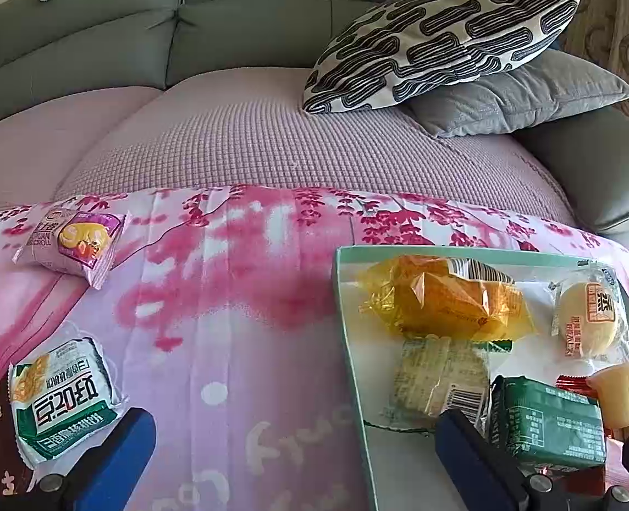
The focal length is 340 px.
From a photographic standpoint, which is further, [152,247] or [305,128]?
[305,128]

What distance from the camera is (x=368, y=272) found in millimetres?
204

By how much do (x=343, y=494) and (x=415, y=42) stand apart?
1.507ft

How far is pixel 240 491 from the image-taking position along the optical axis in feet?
0.41

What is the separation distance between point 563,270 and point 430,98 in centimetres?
29.9

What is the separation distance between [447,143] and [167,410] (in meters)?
0.43

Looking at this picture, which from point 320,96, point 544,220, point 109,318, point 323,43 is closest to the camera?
point 109,318

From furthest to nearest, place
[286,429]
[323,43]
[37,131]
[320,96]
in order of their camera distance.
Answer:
[323,43] → [37,131] → [320,96] → [286,429]

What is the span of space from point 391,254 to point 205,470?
0.17m

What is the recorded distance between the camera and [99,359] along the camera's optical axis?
0.489 ft

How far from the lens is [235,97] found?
0.48 m

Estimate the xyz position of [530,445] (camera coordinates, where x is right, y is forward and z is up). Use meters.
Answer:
(0.094, 0.104, -0.074)

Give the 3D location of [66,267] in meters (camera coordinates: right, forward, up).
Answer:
(-0.183, 0.202, 0.000)

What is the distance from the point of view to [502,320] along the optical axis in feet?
0.54

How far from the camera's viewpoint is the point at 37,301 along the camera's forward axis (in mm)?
192

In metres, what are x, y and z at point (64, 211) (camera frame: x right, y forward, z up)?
(-0.199, 0.218, 0.046)

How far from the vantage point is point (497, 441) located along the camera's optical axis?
0.373 ft

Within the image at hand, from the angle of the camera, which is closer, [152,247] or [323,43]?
[152,247]

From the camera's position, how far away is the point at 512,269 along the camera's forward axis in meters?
0.24

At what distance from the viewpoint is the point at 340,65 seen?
1.338 ft

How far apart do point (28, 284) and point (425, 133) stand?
462 mm

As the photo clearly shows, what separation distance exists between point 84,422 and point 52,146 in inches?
21.60

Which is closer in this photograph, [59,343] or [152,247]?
[59,343]
